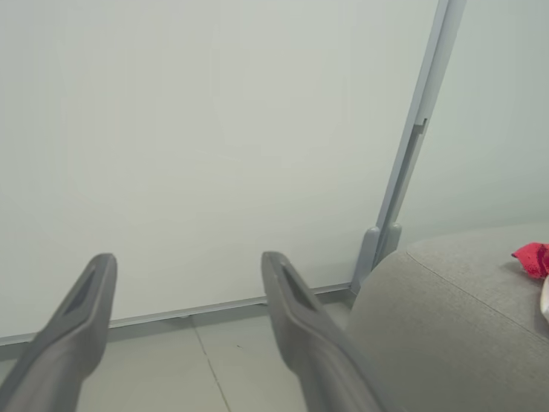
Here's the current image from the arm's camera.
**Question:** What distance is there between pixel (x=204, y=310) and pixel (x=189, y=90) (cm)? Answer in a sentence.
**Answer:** Pixel (x=204, y=310) and pixel (x=189, y=90) sit about 49.7 cm from each other.

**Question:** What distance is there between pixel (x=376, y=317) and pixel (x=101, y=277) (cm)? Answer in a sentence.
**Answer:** Pixel (x=376, y=317) and pixel (x=101, y=277) sit about 62.7 cm from each other.

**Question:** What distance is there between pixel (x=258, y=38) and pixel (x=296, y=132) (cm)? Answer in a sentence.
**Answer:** Pixel (x=258, y=38) and pixel (x=296, y=132) sit about 19.9 cm from each other.

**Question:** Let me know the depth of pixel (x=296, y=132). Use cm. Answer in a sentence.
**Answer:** The distance from the camera to pixel (x=296, y=132) is 75.4 cm.

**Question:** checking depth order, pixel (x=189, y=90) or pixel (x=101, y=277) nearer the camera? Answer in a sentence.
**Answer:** In this photo, of pixel (x=189, y=90) and pixel (x=101, y=277), the one closer to the camera is pixel (x=101, y=277).

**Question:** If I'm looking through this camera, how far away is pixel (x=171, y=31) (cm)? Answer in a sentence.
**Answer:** Measured from the camera, pixel (x=171, y=31) is 55.1 cm away.

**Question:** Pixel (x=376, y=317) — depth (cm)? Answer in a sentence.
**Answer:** Looking through the camera, pixel (x=376, y=317) is about 65.5 cm away.

